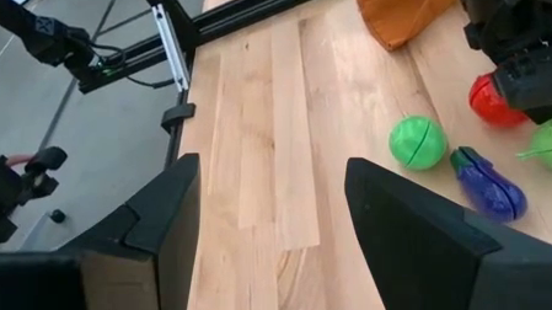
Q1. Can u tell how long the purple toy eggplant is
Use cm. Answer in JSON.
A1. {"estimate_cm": 7.0}

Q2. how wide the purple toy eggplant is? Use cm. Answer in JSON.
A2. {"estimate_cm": 3.0}

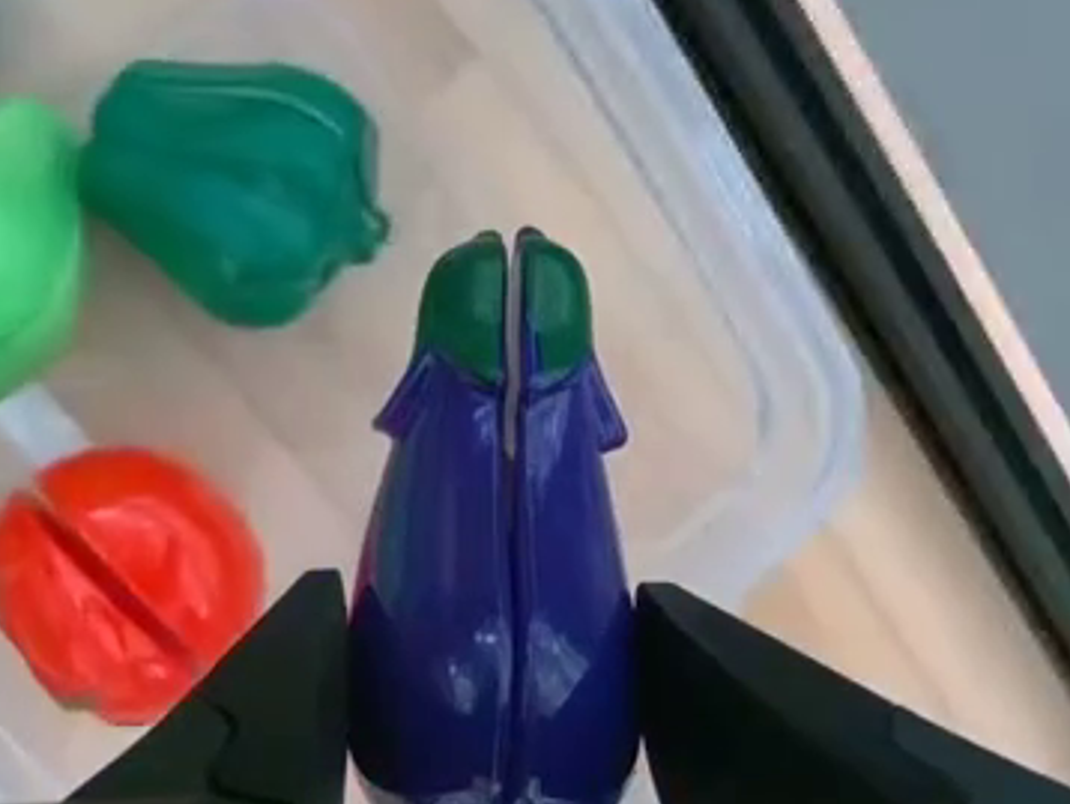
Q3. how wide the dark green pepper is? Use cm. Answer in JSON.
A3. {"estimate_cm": 5.3}

